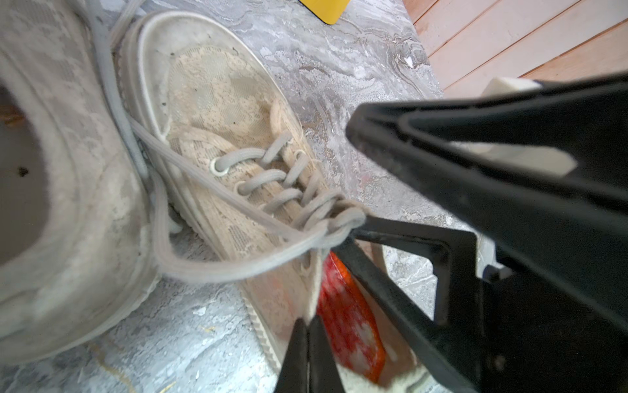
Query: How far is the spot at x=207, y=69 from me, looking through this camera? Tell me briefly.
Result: From where the picture was taken, the spot at x=207, y=69 is about 13.4 cm away.
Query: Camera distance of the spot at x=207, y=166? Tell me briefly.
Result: The spot at x=207, y=166 lies at roughly 10.9 cm from the camera.
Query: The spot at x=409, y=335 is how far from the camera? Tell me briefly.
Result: The spot at x=409, y=335 has a depth from the camera of 9.1 cm.
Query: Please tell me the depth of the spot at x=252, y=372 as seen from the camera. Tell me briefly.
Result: The spot at x=252, y=372 is at a depth of 14.6 cm.
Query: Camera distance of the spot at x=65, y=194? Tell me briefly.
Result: The distance from the camera to the spot at x=65, y=194 is 7.4 cm.
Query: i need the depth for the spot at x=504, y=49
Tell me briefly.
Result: The spot at x=504, y=49 appears at a camera distance of 36.8 cm.
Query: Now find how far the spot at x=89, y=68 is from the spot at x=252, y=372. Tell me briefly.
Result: The real-world distance between the spot at x=252, y=372 and the spot at x=89, y=68 is approximately 17.8 cm.
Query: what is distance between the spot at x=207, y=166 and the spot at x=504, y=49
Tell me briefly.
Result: The spot at x=207, y=166 and the spot at x=504, y=49 are 50.9 cm apart.
